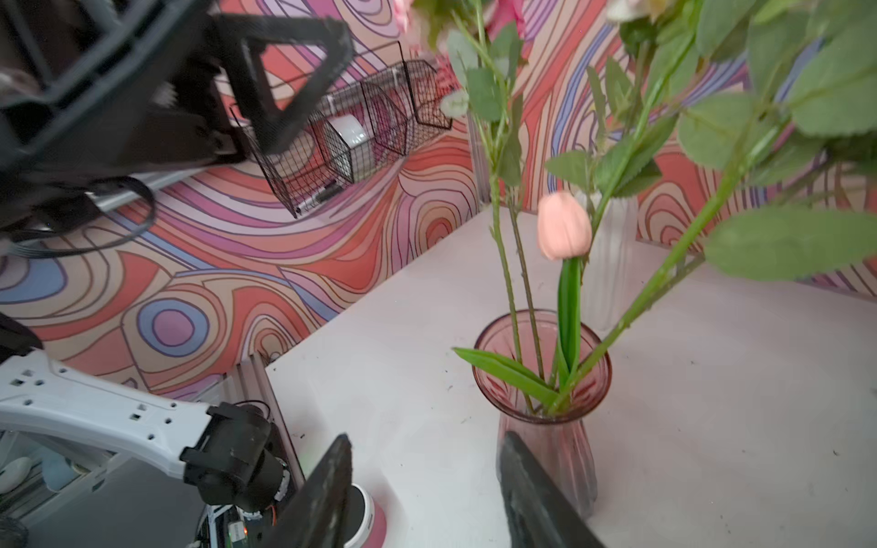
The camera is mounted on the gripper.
Does the TCP fall short of the pink tulip bud at (564, 223) after 20 centimeters along its heading? Reply YES or NO. NO
The pink tulip bud at (564, 223) is to the right of the end effector, true? Reply YES or NO. YES
In the gripper's frame, where vertically is the pink tulip bud at (564, 223) compared with the gripper's line of pointing? In cm, please. 2.5 centimeters up in the tool frame.
